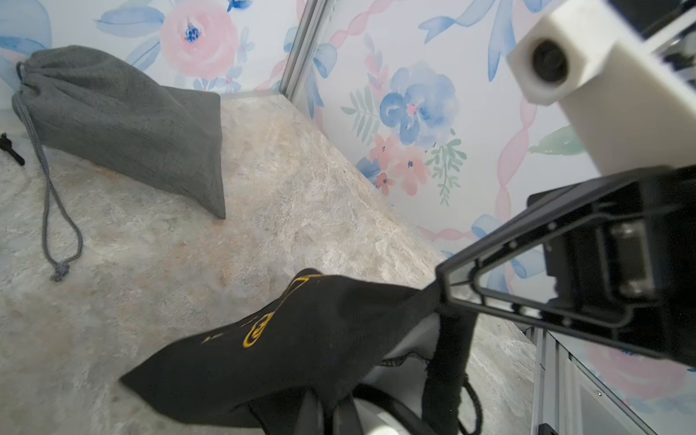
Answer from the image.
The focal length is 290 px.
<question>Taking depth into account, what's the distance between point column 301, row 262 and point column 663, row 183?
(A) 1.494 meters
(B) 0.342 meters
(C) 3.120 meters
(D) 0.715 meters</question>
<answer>B</answer>
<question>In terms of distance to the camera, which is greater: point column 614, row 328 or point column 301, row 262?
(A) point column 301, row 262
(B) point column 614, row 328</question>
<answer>A</answer>
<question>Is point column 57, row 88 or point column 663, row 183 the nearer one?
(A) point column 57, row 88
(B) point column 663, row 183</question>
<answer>B</answer>
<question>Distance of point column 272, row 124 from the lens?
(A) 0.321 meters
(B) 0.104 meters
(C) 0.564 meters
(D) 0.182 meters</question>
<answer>C</answer>
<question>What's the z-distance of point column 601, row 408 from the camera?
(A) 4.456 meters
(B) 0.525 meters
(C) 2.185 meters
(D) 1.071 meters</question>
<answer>B</answer>
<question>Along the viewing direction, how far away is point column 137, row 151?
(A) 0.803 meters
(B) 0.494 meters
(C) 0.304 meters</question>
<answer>C</answer>
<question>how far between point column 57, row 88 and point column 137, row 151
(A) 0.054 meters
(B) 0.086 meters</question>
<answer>B</answer>
